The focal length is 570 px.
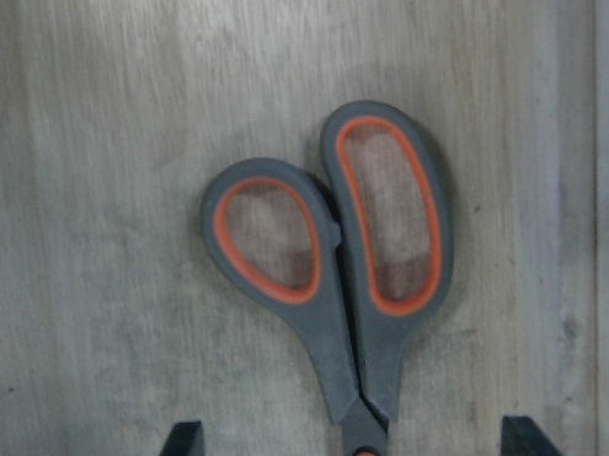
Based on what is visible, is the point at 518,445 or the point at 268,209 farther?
the point at 268,209

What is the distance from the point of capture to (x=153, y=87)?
181 mm

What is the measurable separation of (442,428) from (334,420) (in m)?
0.04

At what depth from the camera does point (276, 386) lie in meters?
0.20

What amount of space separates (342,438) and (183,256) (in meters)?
0.08

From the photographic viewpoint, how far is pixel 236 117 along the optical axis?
18.3cm

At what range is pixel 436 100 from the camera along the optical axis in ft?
0.59

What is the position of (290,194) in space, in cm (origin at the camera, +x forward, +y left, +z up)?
(18.3, 0.4, 1.1)

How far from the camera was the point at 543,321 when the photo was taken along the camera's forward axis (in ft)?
0.55

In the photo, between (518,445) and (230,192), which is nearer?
(518,445)

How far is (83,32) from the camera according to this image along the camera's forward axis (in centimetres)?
17.9

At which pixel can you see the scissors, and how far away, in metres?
[348, 341], 0.186 metres

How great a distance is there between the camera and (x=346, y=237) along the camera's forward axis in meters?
0.18

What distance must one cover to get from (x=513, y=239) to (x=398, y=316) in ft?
0.15

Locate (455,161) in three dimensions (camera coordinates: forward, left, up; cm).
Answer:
(18.4, -4.9, 2.1)

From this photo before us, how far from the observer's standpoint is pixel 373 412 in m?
0.19

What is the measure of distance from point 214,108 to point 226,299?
63 millimetres
